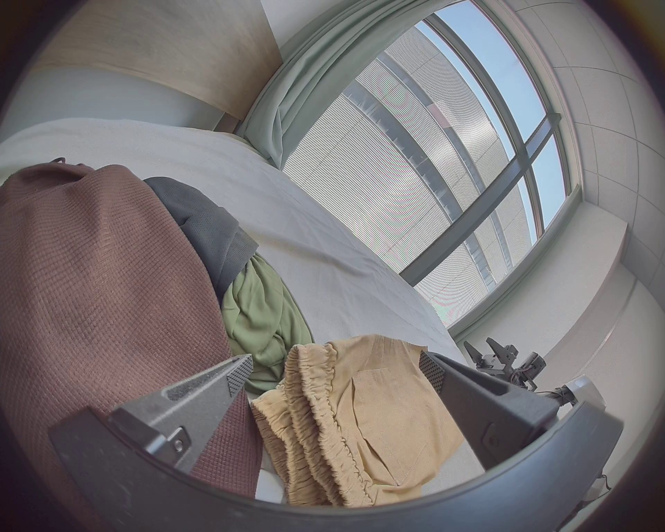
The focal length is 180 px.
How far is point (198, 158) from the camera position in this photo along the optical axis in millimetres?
295

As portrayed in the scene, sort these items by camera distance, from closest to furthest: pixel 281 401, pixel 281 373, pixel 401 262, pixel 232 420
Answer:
pixel 232 420, pixel 281 401, pixel 281 373, pixel 401 262

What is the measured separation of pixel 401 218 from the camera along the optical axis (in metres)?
1.235

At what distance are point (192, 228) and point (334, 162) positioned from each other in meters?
1.070

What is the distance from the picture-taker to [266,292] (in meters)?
0.164

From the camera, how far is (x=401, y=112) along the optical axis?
0.856 metres

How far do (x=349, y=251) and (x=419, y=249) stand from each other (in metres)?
1.000

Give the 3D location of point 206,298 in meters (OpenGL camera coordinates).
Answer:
(-0.091, -0.023, -0.112)

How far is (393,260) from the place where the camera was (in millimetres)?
1424

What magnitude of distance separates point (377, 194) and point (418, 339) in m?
0.939

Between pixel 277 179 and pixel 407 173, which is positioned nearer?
pixel 277 179

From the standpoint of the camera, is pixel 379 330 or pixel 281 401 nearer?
pixel 281 401

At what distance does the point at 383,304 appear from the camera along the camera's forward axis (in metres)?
0.513

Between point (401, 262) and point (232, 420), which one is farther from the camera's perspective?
point (401, 262)

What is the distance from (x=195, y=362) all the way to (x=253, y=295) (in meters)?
0.077

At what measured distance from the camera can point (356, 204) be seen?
1156 mm

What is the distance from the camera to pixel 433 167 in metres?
1.058

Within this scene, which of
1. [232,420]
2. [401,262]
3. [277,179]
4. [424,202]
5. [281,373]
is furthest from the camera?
[401,262]

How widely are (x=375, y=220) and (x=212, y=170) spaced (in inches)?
42.64

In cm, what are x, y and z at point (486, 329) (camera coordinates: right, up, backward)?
(170.3, -69.1, -154.1)

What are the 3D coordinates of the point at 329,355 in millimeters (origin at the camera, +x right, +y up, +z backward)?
(-2, -64, -121)

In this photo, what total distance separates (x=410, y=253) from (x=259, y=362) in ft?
4.835

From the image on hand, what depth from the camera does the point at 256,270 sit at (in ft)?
0.584
